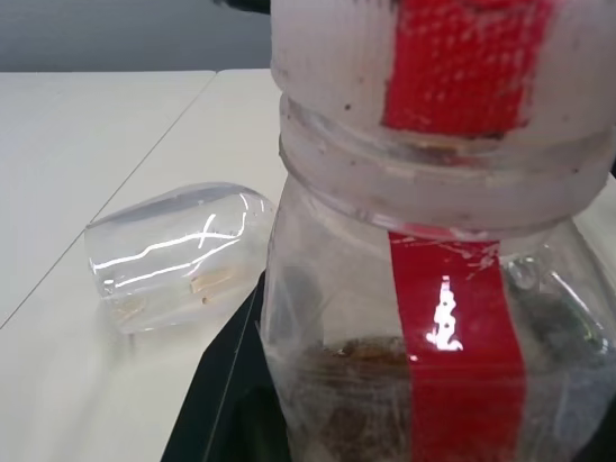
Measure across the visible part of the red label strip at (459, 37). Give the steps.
Actual size ≈ 2.7 cm
Edges: (397, 30), (539, 47)
Apparent size = √((539 − 397)² + (47 − 30)²) = 143 px
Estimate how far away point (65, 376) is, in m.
0.212
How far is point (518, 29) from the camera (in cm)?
7.8
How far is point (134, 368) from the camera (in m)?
0.213
